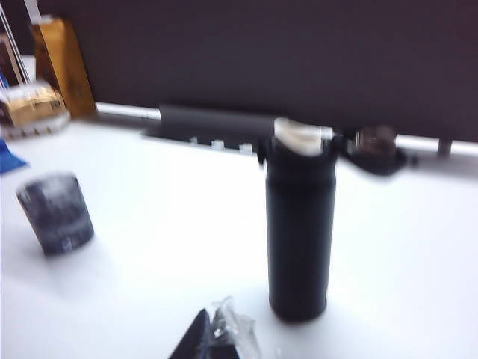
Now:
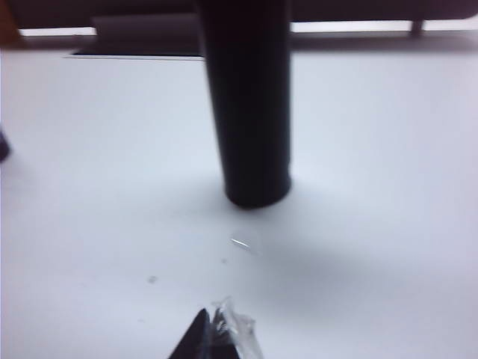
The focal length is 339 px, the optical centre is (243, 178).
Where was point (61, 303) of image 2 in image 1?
out of view
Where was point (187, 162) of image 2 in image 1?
[236, 267]
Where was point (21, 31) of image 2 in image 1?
[97, 105]
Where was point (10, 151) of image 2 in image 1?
[92, 234]
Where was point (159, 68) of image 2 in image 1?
[214, 161]
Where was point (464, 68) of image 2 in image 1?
out of view
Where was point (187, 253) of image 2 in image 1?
out of view
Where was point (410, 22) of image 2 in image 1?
[438, 142]
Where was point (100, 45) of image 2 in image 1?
[164, 129]
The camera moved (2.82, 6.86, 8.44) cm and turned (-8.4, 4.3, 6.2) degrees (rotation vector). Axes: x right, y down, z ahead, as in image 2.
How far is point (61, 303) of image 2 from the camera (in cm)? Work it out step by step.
Match in image 1: out of view, so can't triangulate
Depth ≈ 24.3 cm
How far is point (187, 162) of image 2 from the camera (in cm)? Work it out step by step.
Match in image 1: (236, 267)
Lens distortion: small
Corrected for the turn = (236, 267) rotated by (8.4, -4.3, -6.2) degrees = (218, 217)
Disparity in y = 217 - 162 = 55 px
Pixels from centre = 217 - 178 = 39 px
Depth = (focal length · move down - pixels from centre · move ahead) / disparity = (339 · 6.86 - 39 · 8.44) / 55 = (2325.54 - 329.16) / 55 = 1996.38 / 55 = 36.3 cm
